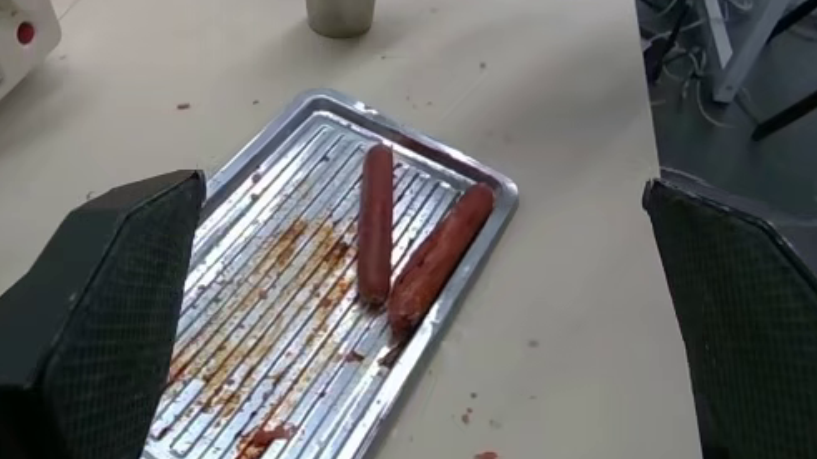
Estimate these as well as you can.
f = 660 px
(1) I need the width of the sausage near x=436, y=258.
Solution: Approximately 2.1 cm.
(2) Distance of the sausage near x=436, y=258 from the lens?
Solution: Approximately 31.1 cm.
